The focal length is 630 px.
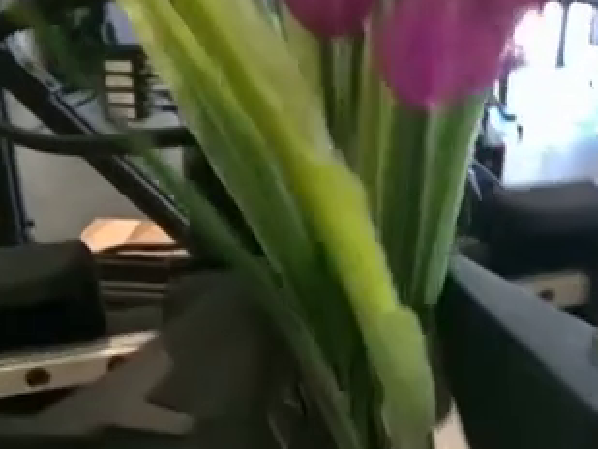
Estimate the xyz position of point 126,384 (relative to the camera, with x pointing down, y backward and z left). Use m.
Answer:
(0.016, -0.064, 0.017)

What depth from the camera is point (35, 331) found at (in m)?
0.156

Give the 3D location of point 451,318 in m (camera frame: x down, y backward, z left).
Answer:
(0.014, -0.097, -0.024)

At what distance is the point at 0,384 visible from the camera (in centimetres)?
15.4

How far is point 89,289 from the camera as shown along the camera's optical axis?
155 mm

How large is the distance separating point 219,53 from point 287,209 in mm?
24

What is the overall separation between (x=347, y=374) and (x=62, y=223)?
0.591 metres

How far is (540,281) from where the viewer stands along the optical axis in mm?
178

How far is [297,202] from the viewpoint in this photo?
0.294ft

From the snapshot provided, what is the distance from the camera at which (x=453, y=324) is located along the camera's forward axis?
9.6 cm

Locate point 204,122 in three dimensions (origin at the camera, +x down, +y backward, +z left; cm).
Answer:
(-1.5, -8.9, 1.4)

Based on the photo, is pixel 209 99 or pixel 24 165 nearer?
pixel 209 99

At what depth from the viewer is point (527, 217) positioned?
16.9 centimetres

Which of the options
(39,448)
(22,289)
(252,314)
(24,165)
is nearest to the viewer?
(39,448)

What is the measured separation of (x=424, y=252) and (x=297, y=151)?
0.027m

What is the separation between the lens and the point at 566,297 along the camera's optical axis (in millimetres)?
179

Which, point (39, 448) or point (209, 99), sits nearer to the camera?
point (39, 448)

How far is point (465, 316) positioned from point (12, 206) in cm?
53.4

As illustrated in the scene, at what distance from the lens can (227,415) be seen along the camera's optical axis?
67 mm

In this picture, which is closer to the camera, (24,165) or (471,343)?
(471,343)

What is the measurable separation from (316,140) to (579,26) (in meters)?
4.351

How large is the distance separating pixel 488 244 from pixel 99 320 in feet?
0.355

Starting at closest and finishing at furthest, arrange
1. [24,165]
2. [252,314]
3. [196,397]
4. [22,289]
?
[196,397], [252,314], [22,289], [24,165]
